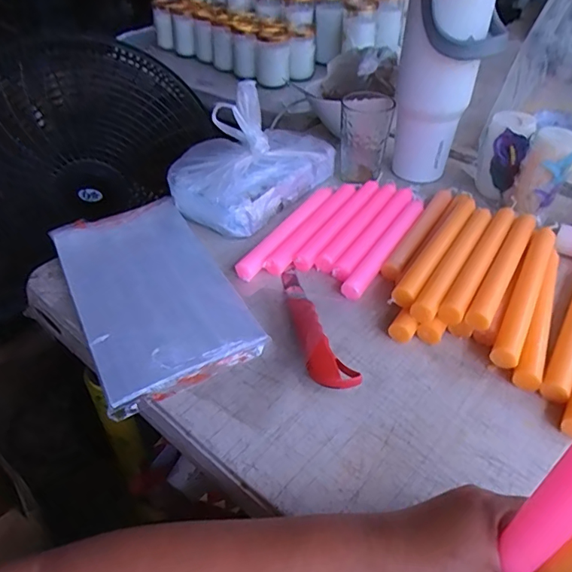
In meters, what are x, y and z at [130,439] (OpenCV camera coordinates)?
(-0.277, 0.274, 0.860)

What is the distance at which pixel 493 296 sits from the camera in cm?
47.5

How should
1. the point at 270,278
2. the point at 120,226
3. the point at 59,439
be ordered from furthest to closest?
1. the point at 59,439
2. the point at 120,226
3. the point at 270,278

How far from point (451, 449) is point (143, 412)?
0.857ft

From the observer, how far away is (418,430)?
0.401 m

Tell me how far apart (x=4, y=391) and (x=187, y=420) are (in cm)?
106.0

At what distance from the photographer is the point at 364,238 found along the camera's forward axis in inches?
22.58

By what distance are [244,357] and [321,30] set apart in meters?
0.858

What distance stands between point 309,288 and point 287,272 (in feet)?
0.125

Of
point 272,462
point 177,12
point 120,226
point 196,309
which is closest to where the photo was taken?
point 272,462

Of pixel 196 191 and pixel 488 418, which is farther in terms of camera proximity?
pixel 196 191

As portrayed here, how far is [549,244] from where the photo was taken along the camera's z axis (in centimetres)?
53.8

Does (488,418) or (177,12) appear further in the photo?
(177,12)

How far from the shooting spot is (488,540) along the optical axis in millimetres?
274

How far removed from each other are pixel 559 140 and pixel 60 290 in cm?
59.4

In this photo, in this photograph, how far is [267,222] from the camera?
24.63 inches

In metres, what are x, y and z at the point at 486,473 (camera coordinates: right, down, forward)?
(0.155, 0.144, 0.373)

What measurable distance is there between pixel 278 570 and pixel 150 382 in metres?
0.204

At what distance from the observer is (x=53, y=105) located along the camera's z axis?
2.497 feet

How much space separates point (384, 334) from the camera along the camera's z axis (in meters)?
0.482

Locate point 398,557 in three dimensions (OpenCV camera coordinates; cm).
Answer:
(6.5, 15.8, 28.1)

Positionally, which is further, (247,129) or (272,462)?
(247,129)

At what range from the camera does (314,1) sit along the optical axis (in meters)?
1.020
